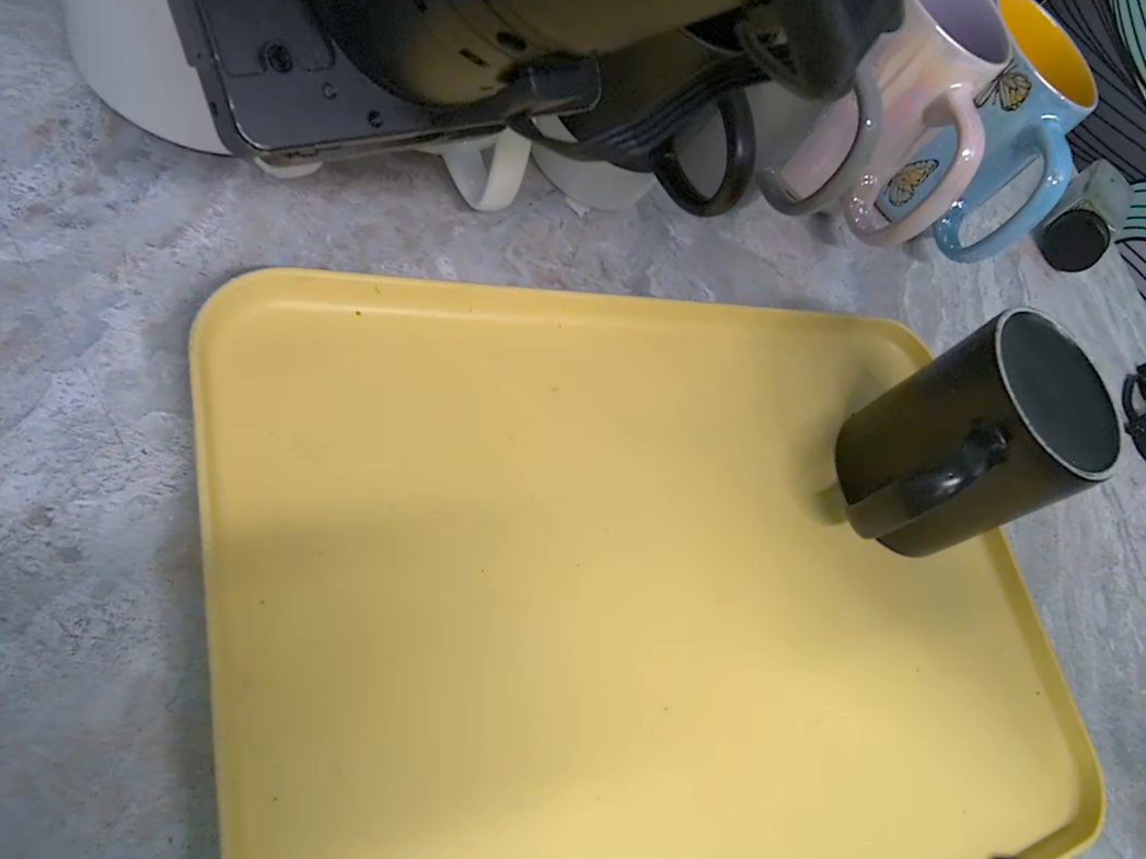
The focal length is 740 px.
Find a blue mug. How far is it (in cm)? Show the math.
Pixel: (1037, 101)
Edges: (987, 257), (1054, 19)
Size in the image = √((1054 - 987)² + (257 - 19)²) = 247 px
Physical size ≈ 14.6 cm
Depth = focal length × physical size / size in the image = 740 × 14.6 / 247 = 43.7 cm
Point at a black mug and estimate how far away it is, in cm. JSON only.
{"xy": [993, 433], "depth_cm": 30.1}
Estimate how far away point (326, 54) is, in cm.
16.6
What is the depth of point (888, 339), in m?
0.432
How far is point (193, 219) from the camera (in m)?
0.267
